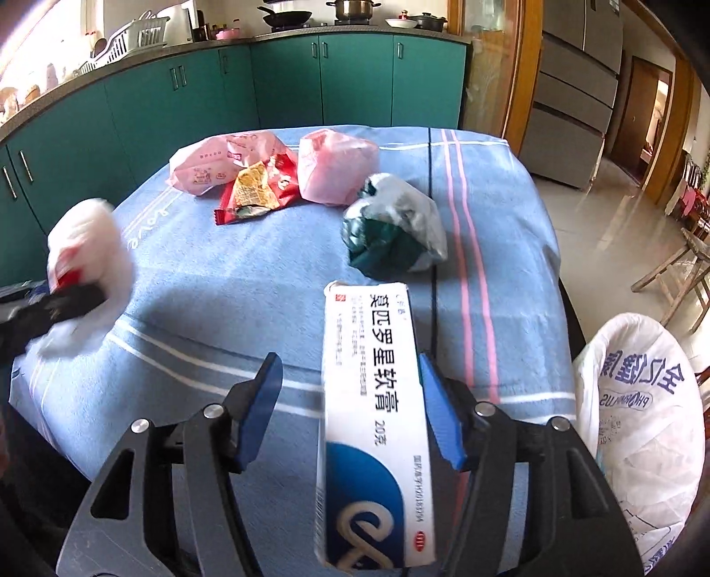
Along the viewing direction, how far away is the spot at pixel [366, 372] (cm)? Approximately 11.0 cm.
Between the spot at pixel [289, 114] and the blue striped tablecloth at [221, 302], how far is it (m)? Approximately 1.725 m.
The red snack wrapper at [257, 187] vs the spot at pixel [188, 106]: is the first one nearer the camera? Yes.
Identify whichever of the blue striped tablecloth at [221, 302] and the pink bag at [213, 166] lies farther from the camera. The pink bag.
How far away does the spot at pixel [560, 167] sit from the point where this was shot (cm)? Approximately 128.3 cm.
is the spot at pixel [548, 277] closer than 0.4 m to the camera Yes.
